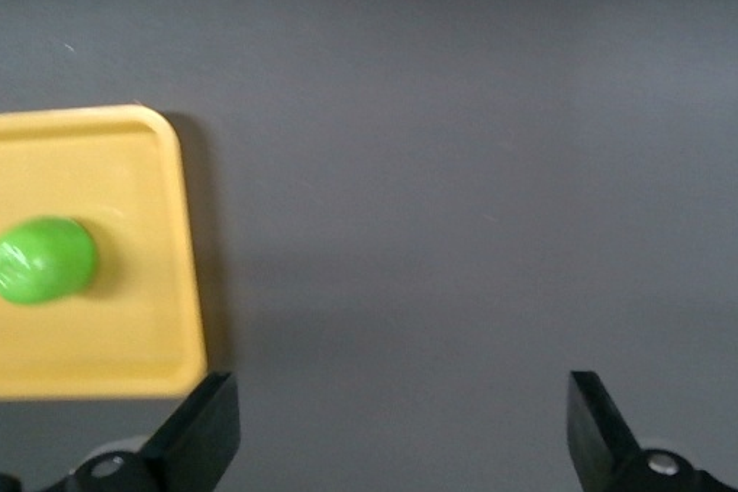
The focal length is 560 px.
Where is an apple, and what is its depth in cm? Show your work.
Location: (38, 260)
Opposite edges: (28, 221), (52, 299)
Size in pixels = √((52 − 28)² + (299 − 221)²) = 82 px
Physical size ≈ 7.1 cm
Distance from the camera = focal length × physical size ÷ size in pixels = 560 × 7.1 ÷ 82 = 48.5 cm
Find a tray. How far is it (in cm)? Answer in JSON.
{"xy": [179, 335], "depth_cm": 53.6}
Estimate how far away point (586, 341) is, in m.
0.504
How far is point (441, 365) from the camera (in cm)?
52.0
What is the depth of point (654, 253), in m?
0.487
